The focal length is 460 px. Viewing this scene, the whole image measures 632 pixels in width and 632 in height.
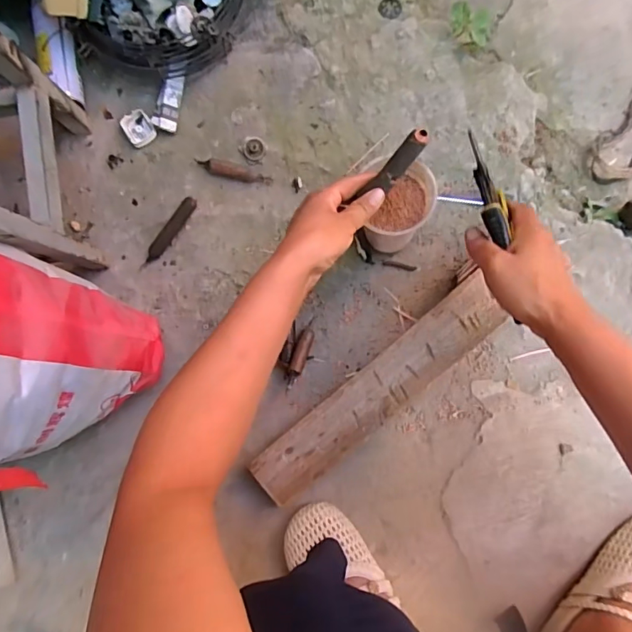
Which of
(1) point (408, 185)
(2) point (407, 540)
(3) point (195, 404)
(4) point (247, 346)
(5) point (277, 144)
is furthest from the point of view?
(5) point (277, 144)

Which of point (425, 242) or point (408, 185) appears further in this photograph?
point (425, 242)

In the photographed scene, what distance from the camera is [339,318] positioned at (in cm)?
64.2

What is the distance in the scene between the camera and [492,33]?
27.52 inches

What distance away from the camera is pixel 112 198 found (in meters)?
0.660

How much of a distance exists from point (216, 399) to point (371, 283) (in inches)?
14.01

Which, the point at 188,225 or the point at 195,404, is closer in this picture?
the point at 195,404

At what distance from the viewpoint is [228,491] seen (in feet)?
1.980

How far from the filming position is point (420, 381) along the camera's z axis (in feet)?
1.862

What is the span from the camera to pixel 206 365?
34.8 cm

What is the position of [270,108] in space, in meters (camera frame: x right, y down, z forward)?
(-0.063, -0.283, 0.659)

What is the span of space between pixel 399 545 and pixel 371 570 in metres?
0.061

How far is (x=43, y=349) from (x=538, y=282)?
447mm

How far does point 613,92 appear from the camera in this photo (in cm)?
67.8

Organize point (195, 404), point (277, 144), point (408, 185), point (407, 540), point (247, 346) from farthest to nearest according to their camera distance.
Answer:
point (277, 144), point (407, 540), point (408, 185), point (247, 346), point (195, 404)

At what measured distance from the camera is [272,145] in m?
0.658

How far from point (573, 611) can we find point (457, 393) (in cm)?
28.7

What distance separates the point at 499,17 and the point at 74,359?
2.386 feet

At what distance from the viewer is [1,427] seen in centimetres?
40.4

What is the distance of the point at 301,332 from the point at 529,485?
0.356 metres

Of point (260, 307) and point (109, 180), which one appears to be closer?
point (260, 307)

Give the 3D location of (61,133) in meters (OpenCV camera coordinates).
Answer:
(-0.355, -0.252, 0.655)

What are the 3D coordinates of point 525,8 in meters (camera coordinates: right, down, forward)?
(0.294, -0.429, 0.697)
